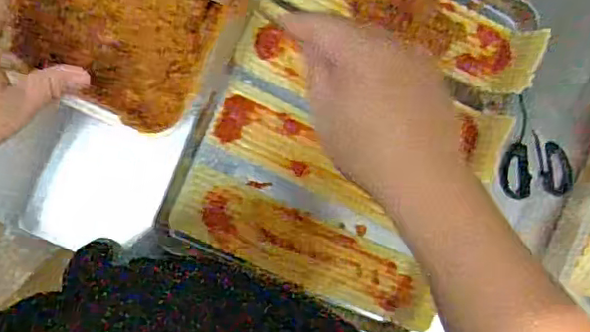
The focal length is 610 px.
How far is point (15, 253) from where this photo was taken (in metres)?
1.203

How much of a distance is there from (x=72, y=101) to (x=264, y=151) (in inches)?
9.41

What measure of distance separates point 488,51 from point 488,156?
0.367 feet

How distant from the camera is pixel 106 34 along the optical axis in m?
0.505

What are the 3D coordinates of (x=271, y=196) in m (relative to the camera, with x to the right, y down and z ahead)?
(-0.027, 0.032, 0.638)

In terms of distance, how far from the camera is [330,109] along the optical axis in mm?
375

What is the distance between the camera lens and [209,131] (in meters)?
0.618

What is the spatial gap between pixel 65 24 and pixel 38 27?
0.069ft

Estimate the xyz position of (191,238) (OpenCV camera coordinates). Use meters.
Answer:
(-0.107, 0.074, 0.615)

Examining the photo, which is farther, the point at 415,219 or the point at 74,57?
the point at 74,57

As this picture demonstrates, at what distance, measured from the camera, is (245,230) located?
633 mm

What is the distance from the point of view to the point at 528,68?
25.20 inches

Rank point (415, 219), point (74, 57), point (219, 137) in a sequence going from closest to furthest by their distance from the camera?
1. point (415, 219)
2. point (74, 57)
3. point (219, 137)

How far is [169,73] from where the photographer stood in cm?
48.7

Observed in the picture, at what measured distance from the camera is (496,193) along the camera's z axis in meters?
0.658

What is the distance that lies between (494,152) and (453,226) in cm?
31.3

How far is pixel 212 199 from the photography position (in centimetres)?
62.4

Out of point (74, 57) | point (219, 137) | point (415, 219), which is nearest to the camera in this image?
point (415, 219)

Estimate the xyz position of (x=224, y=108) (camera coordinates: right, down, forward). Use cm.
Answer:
(-7.3, -5.8, 61.8)

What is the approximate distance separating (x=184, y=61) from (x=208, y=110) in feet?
0.418

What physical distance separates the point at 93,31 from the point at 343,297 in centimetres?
36.1

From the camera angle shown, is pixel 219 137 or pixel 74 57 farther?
pixel 219 137
